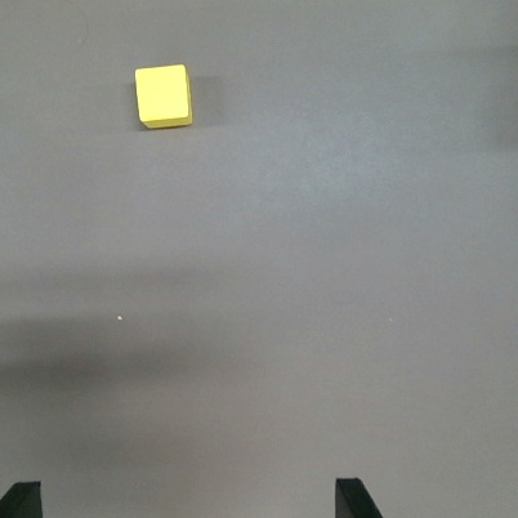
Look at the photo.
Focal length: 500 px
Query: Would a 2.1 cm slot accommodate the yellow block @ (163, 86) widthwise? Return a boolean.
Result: False
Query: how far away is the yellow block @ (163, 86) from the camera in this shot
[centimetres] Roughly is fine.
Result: About 49 cm.
